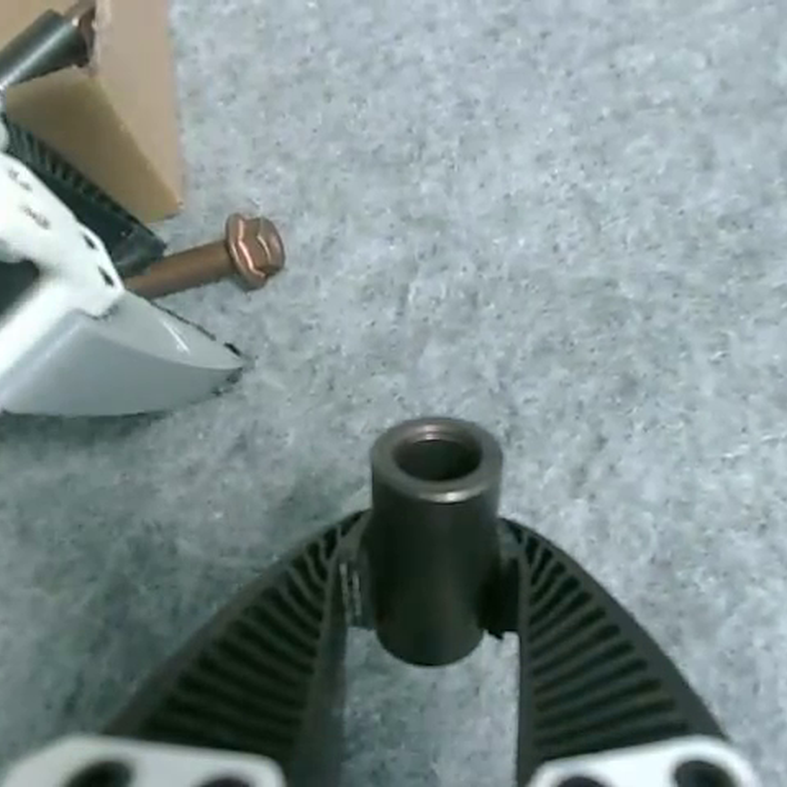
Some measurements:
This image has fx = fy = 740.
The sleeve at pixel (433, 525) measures 2.1 cm across.
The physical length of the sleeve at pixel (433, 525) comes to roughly 4.1 cm.
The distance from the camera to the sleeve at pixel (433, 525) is 10.5 cm.
